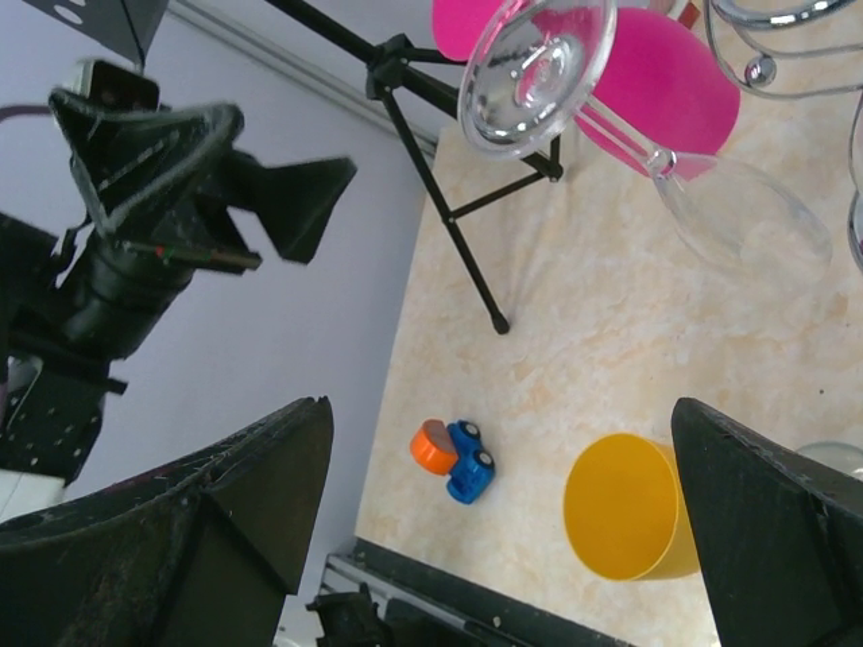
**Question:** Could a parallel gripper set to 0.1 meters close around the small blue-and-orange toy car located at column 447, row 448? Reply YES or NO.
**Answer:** YES.

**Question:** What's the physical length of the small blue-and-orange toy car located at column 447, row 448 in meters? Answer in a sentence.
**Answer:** From one end to the other, the small blue-and-orange toy car located at column 447, row 448 is roughly 0.103 meters.

